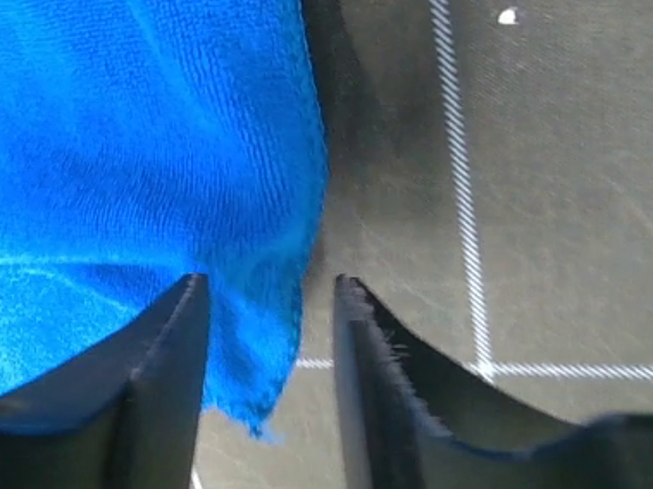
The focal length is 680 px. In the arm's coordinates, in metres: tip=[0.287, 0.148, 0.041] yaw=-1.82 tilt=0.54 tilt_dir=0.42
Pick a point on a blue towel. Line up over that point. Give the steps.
Blue towel: pixel (23, 97)
Where the gripper would land: (277, 282)
Error right in the picture ≈ -0.074 m
Error up in the picture ≈ 0.033 m
Picture right, in the arm's axes = (cos(yaw), sin(yaw)) = (cos(-1.82), sin(-1.82)) = (-0.247, -0.969)
Picture up, in the arm's axes = (-sin(yaw), cos(yaw)) = (0.969, -0.247)
Move = error right × picture right + error up × picture up = -0.074 × (-0.247, -0.969) + 0.033 × (0.969, -0.247) = (0.050, 0.064) m
New position = tip + move = (0.287, 0.148) + (0.050, 0.064) = (0.337, 0.212) m
Distance to move = √(0.050² + 0.064²) = 0.081 m
Lined up already (within 0.02 m)? 0.081 ≥ 0.02, so no
